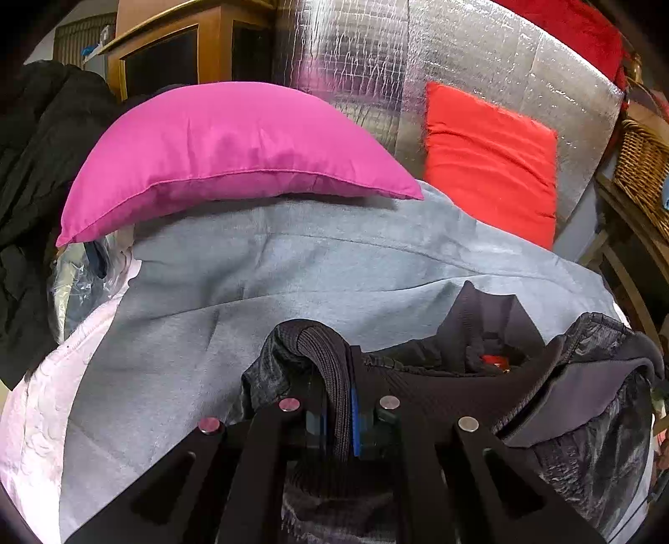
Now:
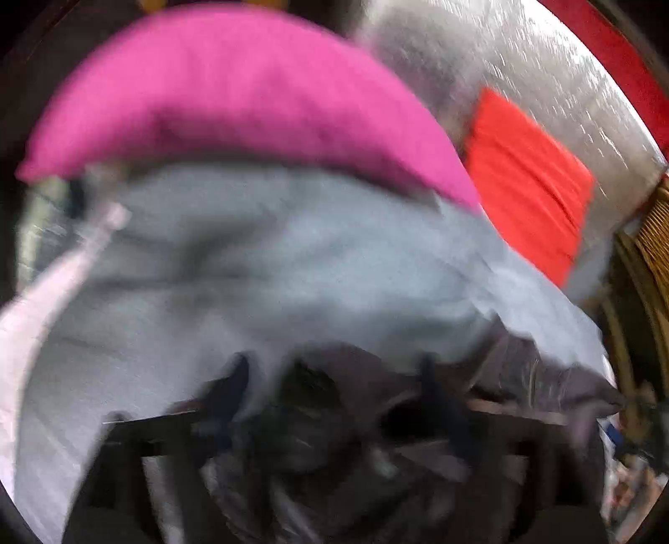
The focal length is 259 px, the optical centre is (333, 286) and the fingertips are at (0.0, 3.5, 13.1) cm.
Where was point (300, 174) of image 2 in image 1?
[272, 209]
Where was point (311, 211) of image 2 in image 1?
[287, 235]
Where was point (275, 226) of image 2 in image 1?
[262, 253]
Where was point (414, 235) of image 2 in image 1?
[377, 235]
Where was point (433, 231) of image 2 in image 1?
[394, 227]
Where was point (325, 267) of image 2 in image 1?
[309, 277]
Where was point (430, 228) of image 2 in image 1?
[390, 226]
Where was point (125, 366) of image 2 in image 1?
[164, 379]
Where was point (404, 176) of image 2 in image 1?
[354, 189]
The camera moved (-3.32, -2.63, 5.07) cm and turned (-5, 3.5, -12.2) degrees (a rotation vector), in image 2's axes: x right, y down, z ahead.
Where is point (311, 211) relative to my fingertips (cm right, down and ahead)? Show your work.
Same point in image 1: (287, 235)
Lens distortion: small
Without the rotation = (287, 235) rotated by (5, -3.5, 12.2) degrees = (284, 200)
Parallax in x = 284 − 311 = -27 px
Pixels from centre = 284 − 333 = -49 px
Depth = (focal length × move right − pixels from centre × move ahead) ÷ parallax = (259 × (-3.32) − (-49) × 5.07) ÷ (-27) = (-859.88 − (-248.43)) ÷ (-27) = -611.45 ÷ (-27) = 22.6 cm
Right of the camera ≈ -2.1 cm
Down from the camera ≈ -6.8 cm
Offset = (right, down, depth) − fingertips = (-2.1, -6.8, 22.6) − (0.0, 3.5, 13.1) = (-2.1, -10.3, 9.5) cm
If I closed now, would that point be between the fingertips? no
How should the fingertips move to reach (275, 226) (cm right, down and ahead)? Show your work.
Same point in image 1: (262, 253)
Lens distortion: small
Without the rotation = (262, 253) rotated by (5, -3.5, 12.2) degrees = (255, 212)
Parallax in x = 255 − 275 = -20 px
Pixels from centre = 255 − 333 = -78 px
Depth = (focal length × move right − pixels from centre × move ahead) ÷ parallax = (259 × (-3.32) − (-78) × 5.07) ÷ (-20) = (-859.88 − (-395.46)) ÷ (-20) = -464.42 ÷ (-20) = 23.2 cm
Right of the camera ≈ -5.5 cm
Down from the camera ≈ -5.6 cm
Offset = (right, down, depth) − fingertips = (-5.5, -5.6, 23.2) − (0.0, 3.5, 13.1) = (-5.5, -9.1, 10.1) cm
If I closed now, would that point be between the fingertips? no
